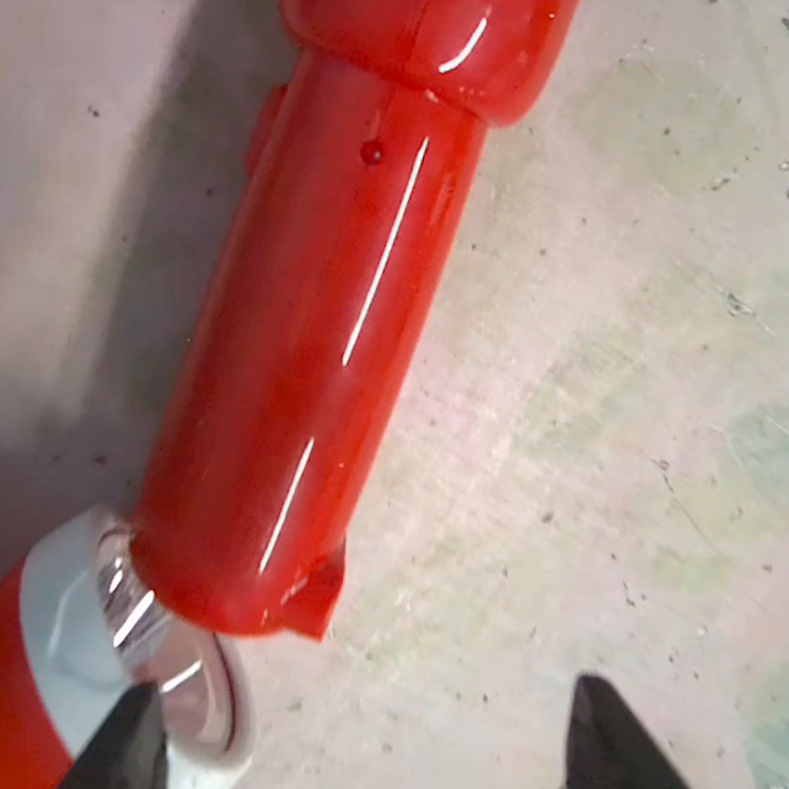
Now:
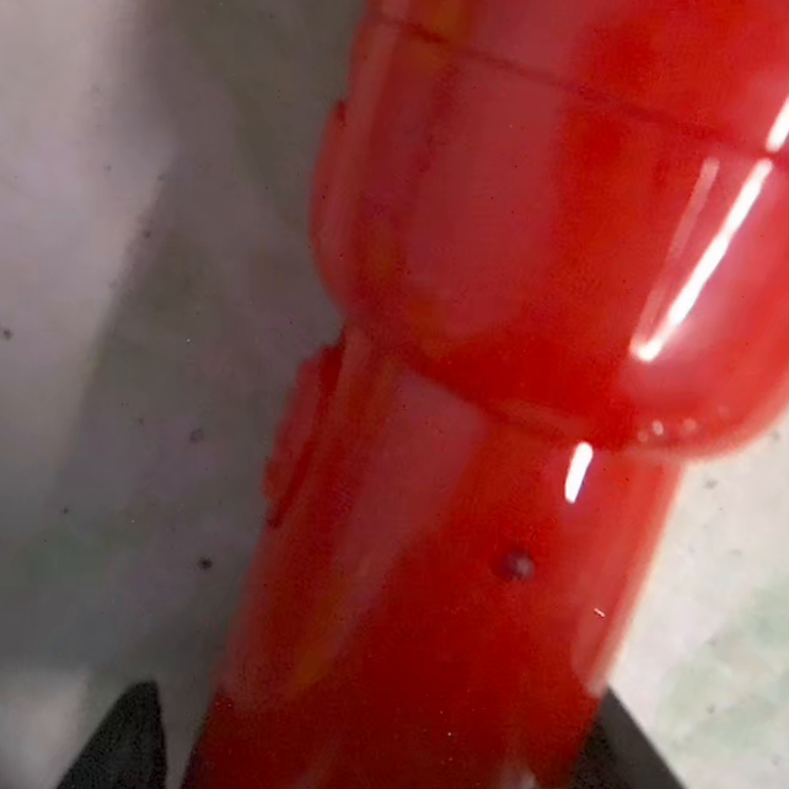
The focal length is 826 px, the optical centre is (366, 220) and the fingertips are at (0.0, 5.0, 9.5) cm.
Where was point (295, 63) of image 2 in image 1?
out of view
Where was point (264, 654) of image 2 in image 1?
[248, 239]
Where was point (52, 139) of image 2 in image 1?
out of view
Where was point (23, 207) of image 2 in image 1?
[111, 31]
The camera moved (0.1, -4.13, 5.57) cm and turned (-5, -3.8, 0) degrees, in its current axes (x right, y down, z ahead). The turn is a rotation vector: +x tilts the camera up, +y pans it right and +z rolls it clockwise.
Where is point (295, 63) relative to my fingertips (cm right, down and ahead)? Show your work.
Match in image 1: out of view, so can't triangulate
Estimated depth ≈ 8.7 cm
Right of the camera = (x - centre x) × depth / focal length = (295 - 366) × 8.7 / 826 = -0.7 cm
Down from the camera = (y - centre y) × depth / focal length = (63 - 220) × 8.7 / 826 = -1.7 cm
From the fingertips = (right, down, depth) - fingertips = (-0.7, -1.7, 8.7) - (0.0, 5.0, 9.5) = (-0.7, -6.7, -0.8) cm
Between the fingers? no
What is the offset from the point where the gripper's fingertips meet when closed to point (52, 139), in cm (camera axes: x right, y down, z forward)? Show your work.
Match in image 1: out of view, so can't triangulate
Estimated depth ≈ 8.5 cm
Right of the camera = (x - centre x) × depth / focal length = (52 - 366) × 8.5 / 826 = -3.2 cm
Down from the camera = (y - centre y) × depth / focal length = (139 - 220) × 8.5 / 826 = -0.8 cm
From the fingertips = (right, down, depth) - fingertips = (-3.2, -0.8, 8.5) - (0.0, 5.0, 9.5) = (-3.2, -5.8, -1.0) cm
Between the fingers? no
